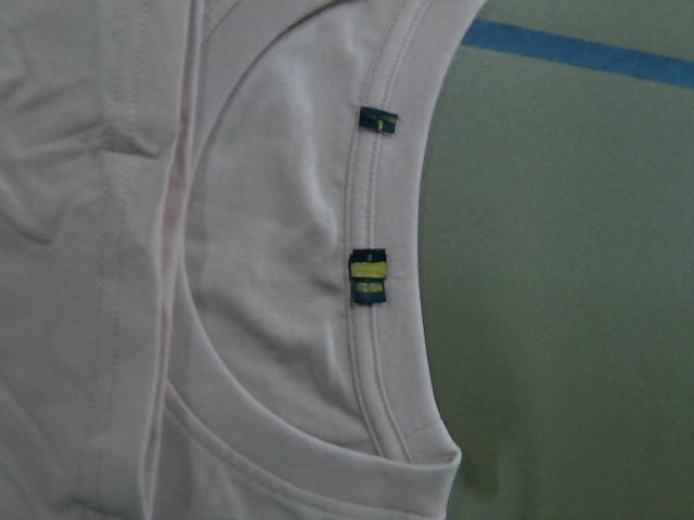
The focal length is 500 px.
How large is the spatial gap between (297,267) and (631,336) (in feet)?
0.391

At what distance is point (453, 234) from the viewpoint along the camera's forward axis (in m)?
0.168

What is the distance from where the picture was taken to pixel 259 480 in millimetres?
155

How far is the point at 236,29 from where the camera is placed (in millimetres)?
160

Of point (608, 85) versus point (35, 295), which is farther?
point (608, 85)

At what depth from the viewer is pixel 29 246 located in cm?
14.8

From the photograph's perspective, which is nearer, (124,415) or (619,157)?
(124,415)

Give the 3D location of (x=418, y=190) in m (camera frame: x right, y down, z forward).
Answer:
(0.023, -0.023, 0.167)

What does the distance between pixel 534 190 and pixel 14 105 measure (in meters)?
0.167

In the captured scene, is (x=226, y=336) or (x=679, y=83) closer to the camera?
(x=226, y=336)

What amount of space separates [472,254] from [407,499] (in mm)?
82

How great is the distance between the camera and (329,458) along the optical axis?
6.20 inches

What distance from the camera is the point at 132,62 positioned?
154 millimetres

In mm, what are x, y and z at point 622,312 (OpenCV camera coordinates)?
(96, 19, 176)

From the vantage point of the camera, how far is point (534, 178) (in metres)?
0.173

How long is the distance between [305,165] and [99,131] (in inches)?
2.48

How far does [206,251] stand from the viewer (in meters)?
0.157

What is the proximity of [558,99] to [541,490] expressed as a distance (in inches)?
5.30

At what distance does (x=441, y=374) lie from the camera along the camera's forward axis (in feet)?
0.543

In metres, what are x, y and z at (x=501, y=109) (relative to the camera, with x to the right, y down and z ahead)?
(0.053, -0.051, 0.172)

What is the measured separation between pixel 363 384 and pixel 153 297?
0.231ft
